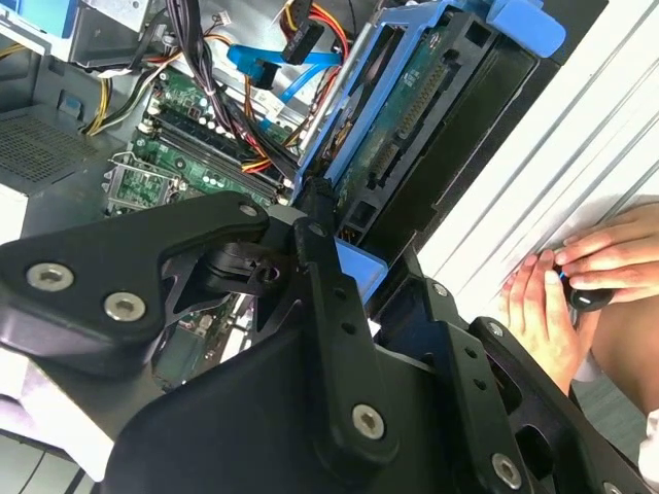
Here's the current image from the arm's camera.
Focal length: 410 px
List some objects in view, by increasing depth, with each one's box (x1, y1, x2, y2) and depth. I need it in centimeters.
black cable bundle: [167, 0, 297, 179], 26.5 cm
green motherboard: [104, 70, 285, 390], 40.7 cm

